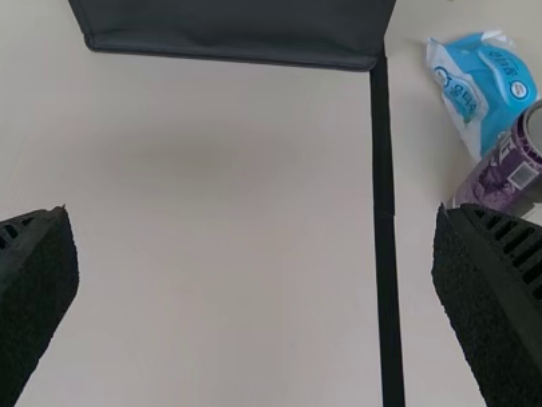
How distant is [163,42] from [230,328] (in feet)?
0.913

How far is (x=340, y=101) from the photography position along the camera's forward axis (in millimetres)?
510

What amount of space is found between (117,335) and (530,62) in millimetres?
485

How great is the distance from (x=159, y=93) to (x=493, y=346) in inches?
18.24

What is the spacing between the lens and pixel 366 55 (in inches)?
20.04

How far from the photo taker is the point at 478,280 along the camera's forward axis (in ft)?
0.289

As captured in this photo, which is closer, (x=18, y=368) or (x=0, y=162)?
(x=18, y=368)

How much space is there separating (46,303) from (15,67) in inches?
19.01

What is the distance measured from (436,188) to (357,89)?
125mm

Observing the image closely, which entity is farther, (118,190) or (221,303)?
(118,190)

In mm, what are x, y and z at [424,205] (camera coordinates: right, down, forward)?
(139, 2, 470)

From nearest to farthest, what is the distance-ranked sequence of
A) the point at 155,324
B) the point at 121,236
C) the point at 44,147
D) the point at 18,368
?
1. the point at 18,368
2. the point at 155,324
3. the point at 121,236
4. the point at 44,147

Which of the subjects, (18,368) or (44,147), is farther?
(44,147)

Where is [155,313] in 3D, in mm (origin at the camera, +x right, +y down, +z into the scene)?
(-91, 87, 424)

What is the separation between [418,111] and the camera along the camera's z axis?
0.509 metres

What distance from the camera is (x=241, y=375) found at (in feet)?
1.340

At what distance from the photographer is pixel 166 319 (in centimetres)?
42.3

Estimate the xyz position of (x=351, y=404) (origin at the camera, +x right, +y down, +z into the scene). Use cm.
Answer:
(6.2, 15.4, 40.3)

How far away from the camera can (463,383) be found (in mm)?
412

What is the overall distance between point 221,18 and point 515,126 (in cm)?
27.2

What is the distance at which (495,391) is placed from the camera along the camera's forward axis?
3.25 inches

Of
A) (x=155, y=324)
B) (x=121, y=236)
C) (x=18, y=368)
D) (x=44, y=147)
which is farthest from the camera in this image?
(x=44, y=147)

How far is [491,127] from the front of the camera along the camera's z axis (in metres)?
0.459
